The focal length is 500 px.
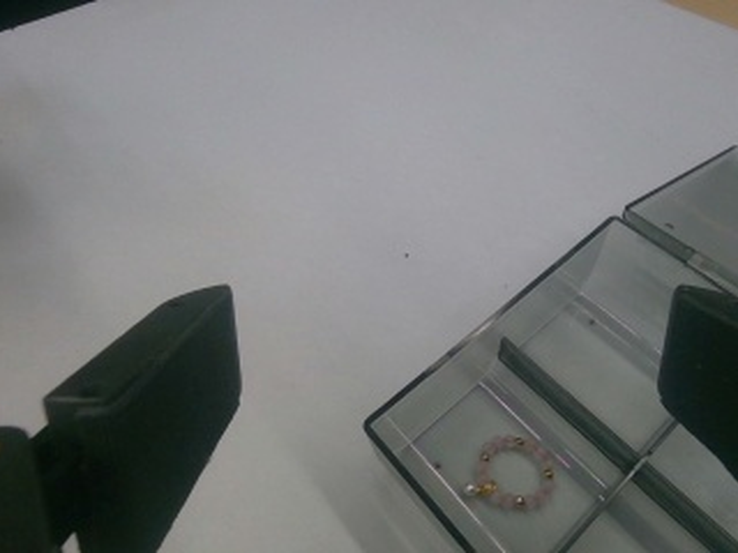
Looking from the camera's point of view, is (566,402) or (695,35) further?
(695,35)

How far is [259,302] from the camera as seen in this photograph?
23.5 cm

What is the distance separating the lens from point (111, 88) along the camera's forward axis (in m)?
0.350

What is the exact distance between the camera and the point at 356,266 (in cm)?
24.1

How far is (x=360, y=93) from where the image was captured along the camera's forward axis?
12.67 inches

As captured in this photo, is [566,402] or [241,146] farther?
[241,146]

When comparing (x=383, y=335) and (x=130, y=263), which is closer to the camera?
(x=383, y=335)

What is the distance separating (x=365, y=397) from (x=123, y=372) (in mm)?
145

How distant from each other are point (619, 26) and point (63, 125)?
378 millimetres

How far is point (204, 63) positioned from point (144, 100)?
2.01 inches

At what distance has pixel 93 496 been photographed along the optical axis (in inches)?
2.35

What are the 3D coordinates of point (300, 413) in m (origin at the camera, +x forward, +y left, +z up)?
(0.202, 0.027, -0.055)

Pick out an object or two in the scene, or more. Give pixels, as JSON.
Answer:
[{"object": "clear box", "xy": [554, 379]}, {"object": "beaded ring", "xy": [508, 473]}]

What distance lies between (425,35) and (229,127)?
15.5cm

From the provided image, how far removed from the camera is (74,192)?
11.49 inches

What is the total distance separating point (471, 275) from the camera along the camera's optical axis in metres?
0.232

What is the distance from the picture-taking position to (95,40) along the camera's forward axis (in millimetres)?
391

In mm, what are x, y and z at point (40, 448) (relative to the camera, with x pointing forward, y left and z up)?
(57, 36, -19)
